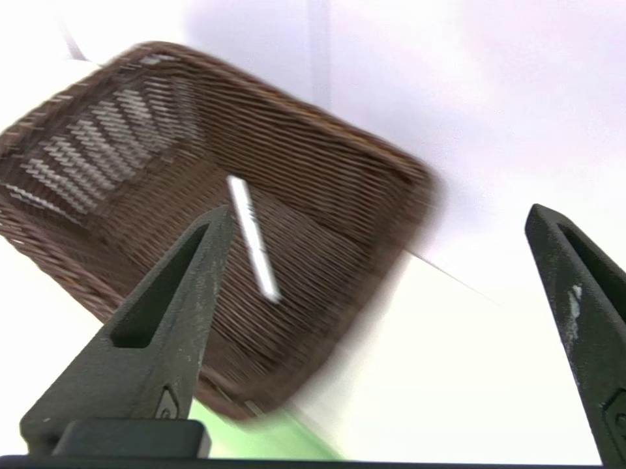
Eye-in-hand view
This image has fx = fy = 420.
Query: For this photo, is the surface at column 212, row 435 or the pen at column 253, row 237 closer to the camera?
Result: the surface at column 212, row 435
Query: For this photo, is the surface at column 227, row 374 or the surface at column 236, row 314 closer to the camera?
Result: the surface at column 227, row 374
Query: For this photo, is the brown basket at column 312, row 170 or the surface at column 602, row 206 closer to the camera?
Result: the surface at column 602, row 206
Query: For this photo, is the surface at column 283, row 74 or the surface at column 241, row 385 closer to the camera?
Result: the surface at column 241, row 385
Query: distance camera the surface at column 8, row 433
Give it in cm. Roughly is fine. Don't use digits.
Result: thirty centimetres
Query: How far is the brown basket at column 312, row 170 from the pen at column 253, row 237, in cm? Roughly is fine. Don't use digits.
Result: eight centimetres
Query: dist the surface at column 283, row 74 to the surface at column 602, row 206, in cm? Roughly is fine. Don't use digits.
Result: twenty-three centimetres
